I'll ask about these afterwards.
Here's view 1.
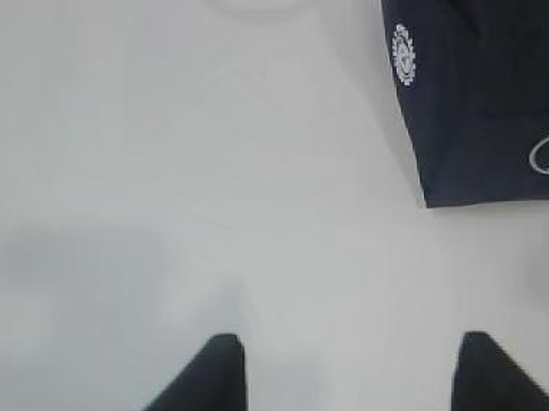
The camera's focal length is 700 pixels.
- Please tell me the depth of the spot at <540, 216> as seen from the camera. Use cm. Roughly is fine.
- about 39 centimeters
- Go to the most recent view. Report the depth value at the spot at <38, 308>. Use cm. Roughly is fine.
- about 41 centimeters
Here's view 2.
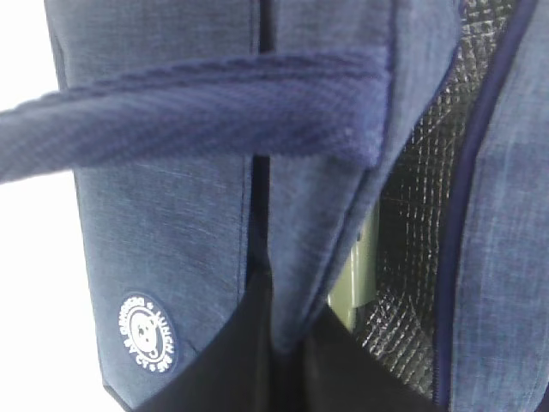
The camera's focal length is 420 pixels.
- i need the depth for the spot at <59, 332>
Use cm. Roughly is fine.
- about 24 centimeters
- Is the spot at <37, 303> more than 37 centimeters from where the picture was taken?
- no
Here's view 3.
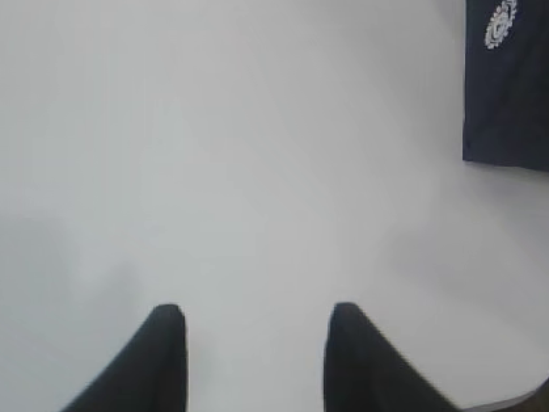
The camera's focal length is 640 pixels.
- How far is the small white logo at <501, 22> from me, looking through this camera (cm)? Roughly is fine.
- about 39 centimeters
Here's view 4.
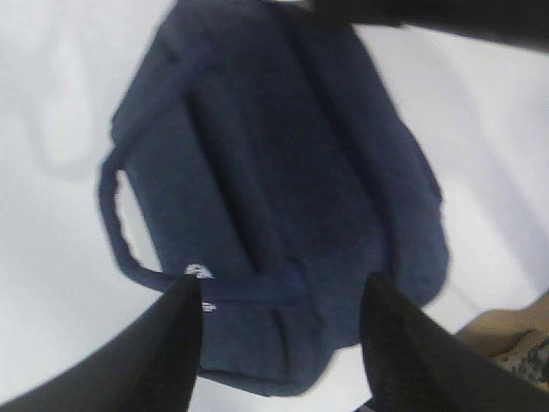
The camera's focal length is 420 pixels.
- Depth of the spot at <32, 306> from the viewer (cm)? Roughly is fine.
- about 32 centimeters
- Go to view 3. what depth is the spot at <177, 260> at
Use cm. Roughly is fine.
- about 39 centimeters
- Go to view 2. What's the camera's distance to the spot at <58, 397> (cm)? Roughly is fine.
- about 25 centimeters
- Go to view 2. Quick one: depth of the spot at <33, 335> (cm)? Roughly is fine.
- about 23 centimeters
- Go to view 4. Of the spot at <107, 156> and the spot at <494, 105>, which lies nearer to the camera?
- the spot at <107, 156>
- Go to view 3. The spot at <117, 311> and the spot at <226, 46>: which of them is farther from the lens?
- the spot at <226, 46>
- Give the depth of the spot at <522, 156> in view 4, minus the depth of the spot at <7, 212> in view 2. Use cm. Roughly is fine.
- 26 centimeters
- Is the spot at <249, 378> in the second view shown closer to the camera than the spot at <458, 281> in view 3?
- yes
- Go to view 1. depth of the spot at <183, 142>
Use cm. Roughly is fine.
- about 47 centimeters
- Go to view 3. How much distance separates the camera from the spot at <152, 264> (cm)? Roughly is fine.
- about 39 centimeters
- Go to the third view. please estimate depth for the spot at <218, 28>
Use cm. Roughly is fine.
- about 53 centimeters
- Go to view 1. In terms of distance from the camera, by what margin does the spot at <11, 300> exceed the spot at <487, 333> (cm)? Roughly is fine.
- about 6 centimeters
